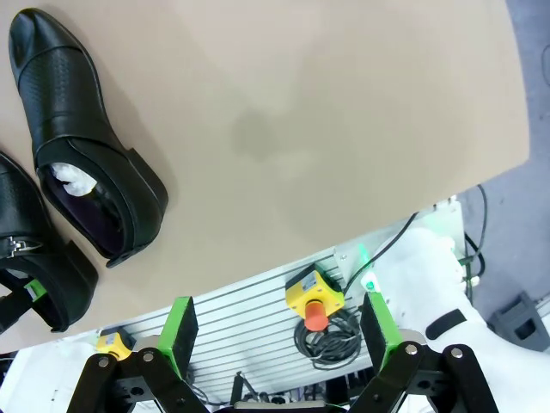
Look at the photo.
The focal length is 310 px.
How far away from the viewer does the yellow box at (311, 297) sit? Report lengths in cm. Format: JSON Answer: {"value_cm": 50.5}
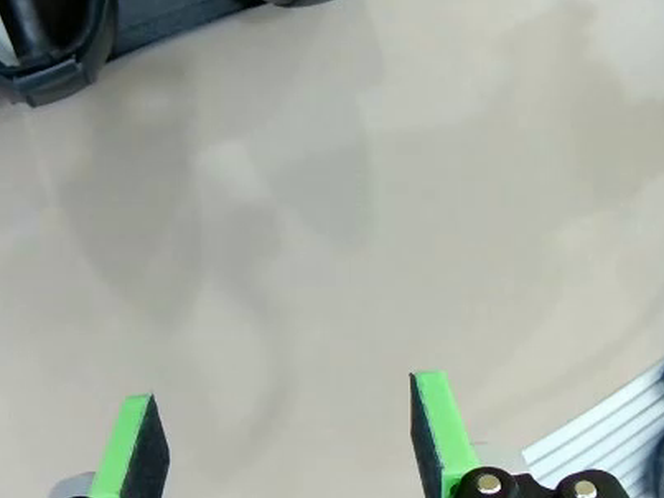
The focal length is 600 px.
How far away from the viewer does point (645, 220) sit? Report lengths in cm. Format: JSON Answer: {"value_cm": 47.0}
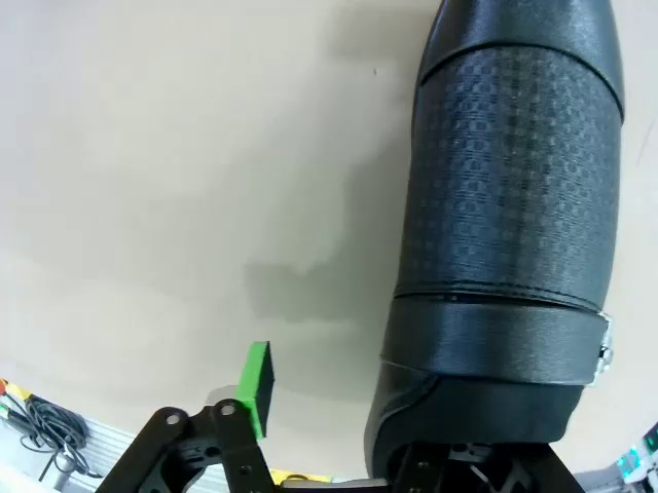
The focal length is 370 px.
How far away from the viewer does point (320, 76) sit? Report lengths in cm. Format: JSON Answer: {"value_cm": 13.5}
